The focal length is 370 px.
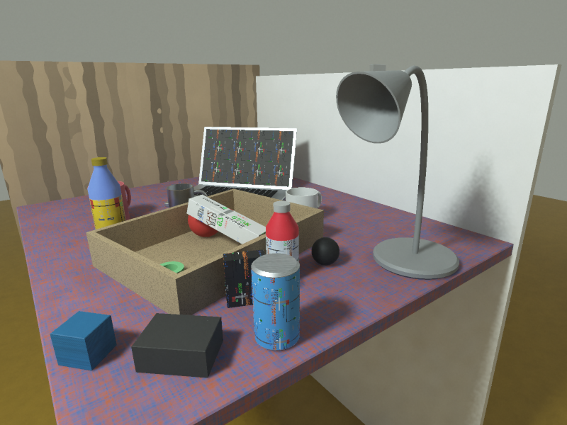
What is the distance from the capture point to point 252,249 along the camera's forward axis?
26.82 inches

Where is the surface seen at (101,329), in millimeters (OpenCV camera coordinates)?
(-244, 157, 496)

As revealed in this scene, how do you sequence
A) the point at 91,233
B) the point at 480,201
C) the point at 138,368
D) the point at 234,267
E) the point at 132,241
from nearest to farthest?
the point at 138,368
the point at 234,267
the point at 91,233
the point at 132,241
the point at 480,201

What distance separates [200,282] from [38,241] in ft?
1.776

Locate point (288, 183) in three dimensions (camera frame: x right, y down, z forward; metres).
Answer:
(0.018, -0.096, 1.242)

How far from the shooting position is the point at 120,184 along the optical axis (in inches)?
39.65

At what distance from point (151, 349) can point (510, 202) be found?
78.7cm

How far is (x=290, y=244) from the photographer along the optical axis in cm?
65.8

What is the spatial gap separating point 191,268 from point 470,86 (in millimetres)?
729

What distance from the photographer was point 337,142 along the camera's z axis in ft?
4.000

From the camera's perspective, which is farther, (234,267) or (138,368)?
(234,267)

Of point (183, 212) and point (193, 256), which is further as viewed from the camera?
point (183, 212)

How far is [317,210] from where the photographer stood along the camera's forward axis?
0.848 meters

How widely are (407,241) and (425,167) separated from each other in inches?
7.60

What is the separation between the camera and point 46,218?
3.413 ft

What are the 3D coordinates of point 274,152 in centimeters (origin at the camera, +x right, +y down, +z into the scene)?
(-3.0, -20.4, 126.2)

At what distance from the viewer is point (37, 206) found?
114.5 centimetres

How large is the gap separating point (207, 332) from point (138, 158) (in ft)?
3.274

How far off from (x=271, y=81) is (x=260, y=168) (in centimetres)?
39.8

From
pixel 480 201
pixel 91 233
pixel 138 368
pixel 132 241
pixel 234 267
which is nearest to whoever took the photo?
pixel 138 368

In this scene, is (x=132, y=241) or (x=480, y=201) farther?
(x=480, y=201)

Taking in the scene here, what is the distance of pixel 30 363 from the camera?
1.749 m

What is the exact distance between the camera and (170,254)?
31.60 inches
